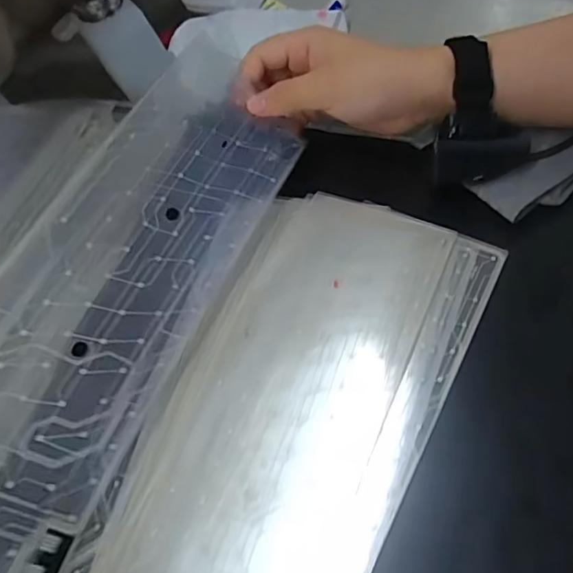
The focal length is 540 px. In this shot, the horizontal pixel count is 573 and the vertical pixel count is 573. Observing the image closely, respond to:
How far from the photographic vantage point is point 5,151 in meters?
0.45

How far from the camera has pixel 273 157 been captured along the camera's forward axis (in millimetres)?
387

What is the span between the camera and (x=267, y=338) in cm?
36.1

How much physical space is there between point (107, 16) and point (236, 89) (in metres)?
0.17

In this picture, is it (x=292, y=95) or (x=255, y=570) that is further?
(x=292, y=95)

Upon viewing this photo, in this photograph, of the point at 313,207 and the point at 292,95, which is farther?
the point at 313,207

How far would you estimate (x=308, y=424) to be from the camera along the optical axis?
0.33m

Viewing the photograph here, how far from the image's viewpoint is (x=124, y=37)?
18.42 inches

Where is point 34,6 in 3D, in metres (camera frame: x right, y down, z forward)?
(-0.297, -0.342, 0.665)

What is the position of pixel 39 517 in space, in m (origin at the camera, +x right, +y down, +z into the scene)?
(-0.123, 0.116, 0.327)

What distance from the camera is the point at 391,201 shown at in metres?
0.38

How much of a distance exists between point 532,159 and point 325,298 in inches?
6.93

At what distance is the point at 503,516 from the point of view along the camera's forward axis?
0.29 m

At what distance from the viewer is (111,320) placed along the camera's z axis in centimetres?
34.6

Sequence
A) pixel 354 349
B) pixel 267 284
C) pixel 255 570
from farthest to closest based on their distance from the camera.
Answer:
pixel 267 284 → pixel 354 349 → pixel 255 570

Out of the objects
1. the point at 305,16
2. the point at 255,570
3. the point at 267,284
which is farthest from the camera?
the point at 305,16

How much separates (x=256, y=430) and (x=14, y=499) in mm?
124

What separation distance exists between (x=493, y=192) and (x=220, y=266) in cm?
19.5

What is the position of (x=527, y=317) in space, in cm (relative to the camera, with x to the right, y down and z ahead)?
(15.3, 1.9, 32.4)

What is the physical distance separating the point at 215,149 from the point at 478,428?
24.1 cm

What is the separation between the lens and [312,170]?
414 mm

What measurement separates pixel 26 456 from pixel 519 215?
12.54 inches

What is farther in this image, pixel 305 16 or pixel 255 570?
pixel 305 16
